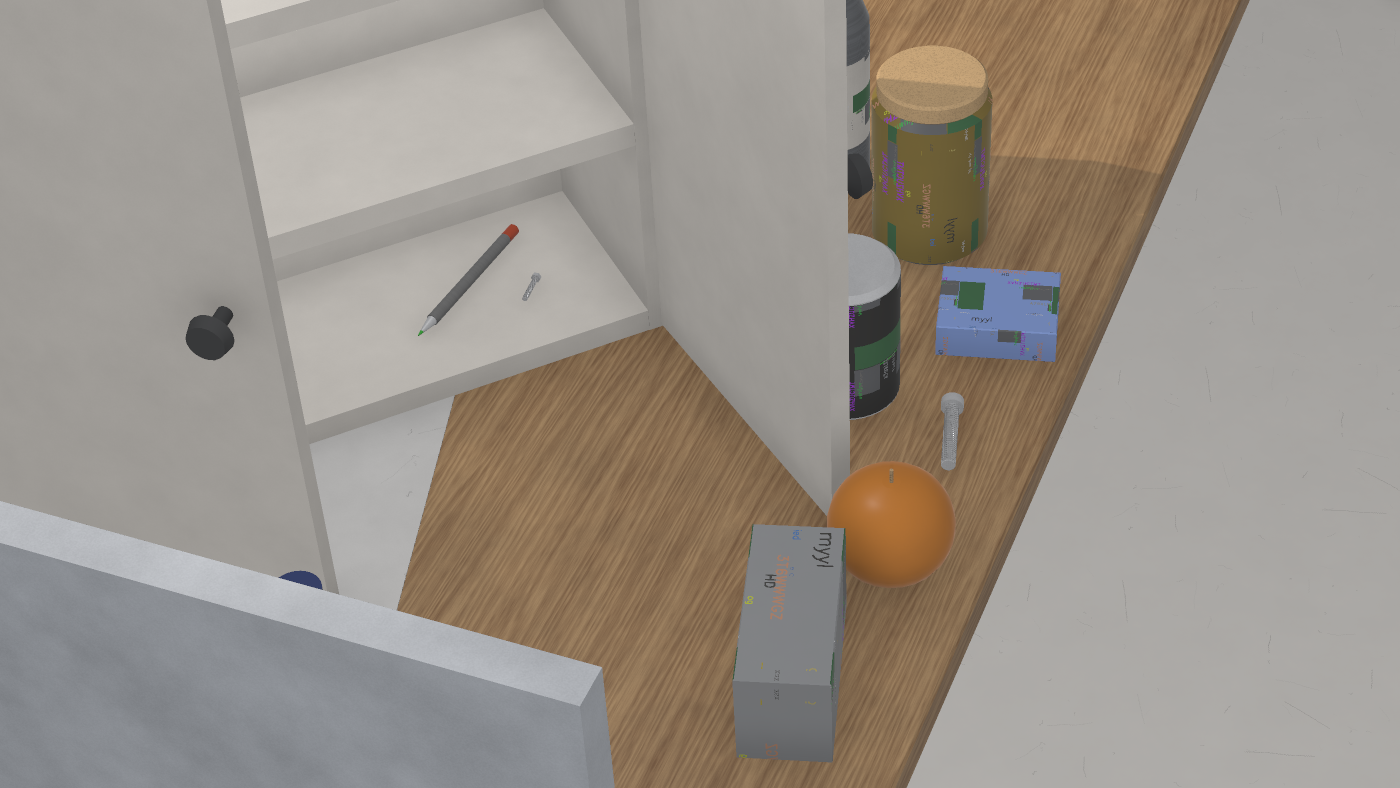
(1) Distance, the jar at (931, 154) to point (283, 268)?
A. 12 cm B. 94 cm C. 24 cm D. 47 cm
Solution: D
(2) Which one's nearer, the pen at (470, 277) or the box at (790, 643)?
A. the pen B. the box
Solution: B
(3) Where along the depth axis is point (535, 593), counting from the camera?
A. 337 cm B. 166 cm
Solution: B
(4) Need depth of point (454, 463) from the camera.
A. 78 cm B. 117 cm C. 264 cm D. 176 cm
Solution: D
